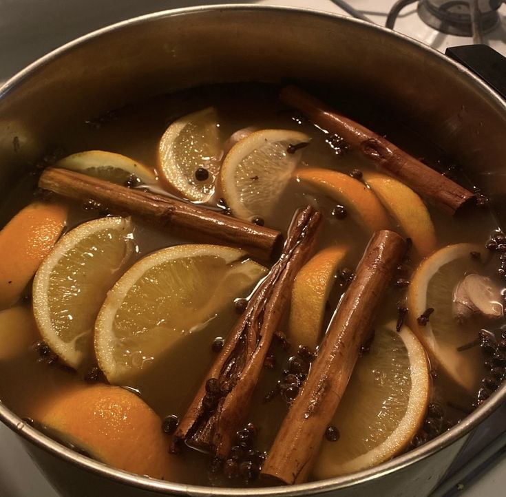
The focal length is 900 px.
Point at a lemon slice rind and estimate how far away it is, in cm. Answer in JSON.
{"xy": [403, 423], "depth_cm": 25.2}
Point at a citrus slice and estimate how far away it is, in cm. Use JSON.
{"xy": [166, 303], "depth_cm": 27.2}
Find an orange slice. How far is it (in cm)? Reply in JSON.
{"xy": [111, 429], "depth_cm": 24.4}
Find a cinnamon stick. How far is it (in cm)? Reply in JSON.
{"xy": [334, 363], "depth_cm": 25.7}
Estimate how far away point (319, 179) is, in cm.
30.7
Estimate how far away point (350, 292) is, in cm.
27.4
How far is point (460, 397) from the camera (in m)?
0.26
